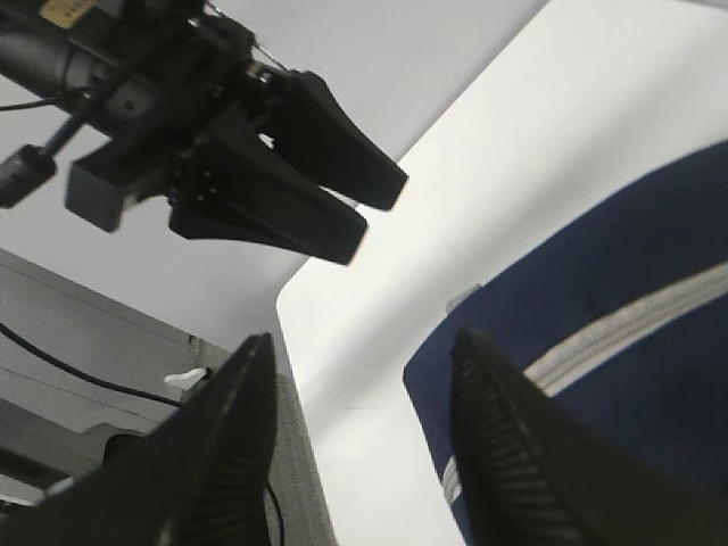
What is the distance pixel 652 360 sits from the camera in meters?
0.187

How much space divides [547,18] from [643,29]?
165 millimetres

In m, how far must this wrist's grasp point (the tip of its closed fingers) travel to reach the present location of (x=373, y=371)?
0.523

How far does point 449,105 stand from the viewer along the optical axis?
806 mm

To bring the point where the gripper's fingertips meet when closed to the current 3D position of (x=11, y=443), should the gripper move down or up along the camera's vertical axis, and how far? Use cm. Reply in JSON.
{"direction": "down", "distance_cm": 14.1}

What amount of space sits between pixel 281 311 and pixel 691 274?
72.4 cm

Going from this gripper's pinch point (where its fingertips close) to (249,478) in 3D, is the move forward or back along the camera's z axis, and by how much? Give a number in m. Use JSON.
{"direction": "back", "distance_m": 0.028}

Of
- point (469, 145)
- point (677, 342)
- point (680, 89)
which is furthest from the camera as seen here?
point (469, 145)

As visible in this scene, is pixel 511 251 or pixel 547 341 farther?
pixel 511 251

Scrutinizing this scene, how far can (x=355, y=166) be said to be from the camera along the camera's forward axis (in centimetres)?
31.3

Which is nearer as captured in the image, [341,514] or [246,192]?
[246,192]

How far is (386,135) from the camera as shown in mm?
810

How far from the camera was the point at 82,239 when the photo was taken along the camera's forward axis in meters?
0.780

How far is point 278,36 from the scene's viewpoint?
697mm

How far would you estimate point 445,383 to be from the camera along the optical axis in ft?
0.825

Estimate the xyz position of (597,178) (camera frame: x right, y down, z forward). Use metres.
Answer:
(0.221, -0.071, 0.536)

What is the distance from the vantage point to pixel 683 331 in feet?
0.610

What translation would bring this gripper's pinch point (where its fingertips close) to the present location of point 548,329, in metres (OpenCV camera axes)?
(0.071, 0.004, 0.094)

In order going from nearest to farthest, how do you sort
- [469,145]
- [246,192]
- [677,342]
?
[677,342] → [246,192] → [469,145]

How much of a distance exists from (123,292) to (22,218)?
0.169 m

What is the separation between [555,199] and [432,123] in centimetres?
30.2

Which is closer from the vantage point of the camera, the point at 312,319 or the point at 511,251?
the point at 511,251

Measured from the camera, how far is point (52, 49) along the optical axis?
257 mm

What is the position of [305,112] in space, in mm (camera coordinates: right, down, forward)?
(-33, -74, 296)

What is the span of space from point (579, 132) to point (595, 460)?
569mm

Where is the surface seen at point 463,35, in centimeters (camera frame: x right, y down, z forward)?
(13.0, -29.1, 75.5)

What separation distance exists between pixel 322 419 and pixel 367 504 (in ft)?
0.453
